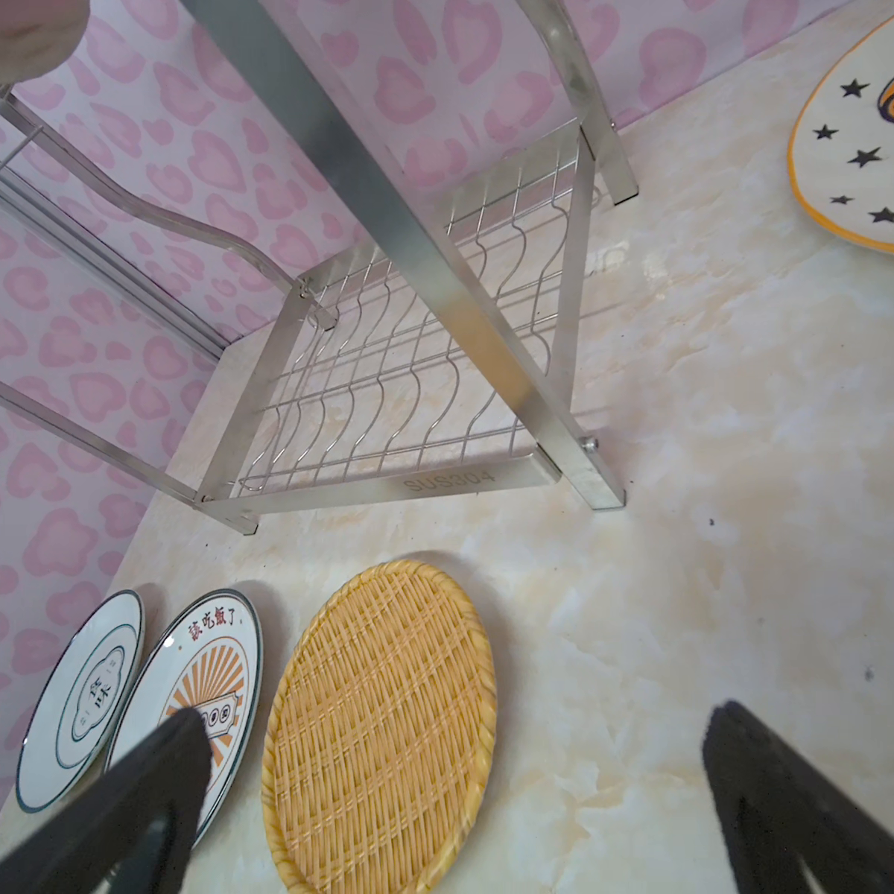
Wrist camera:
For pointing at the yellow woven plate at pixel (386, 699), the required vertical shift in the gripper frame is down.
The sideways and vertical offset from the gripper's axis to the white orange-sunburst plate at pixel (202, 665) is 22.7 cm left and 27.4 cm down.
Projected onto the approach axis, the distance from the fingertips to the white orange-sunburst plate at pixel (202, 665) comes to 25.6 cm.
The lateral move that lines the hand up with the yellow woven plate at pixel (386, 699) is 4.3 cm left.
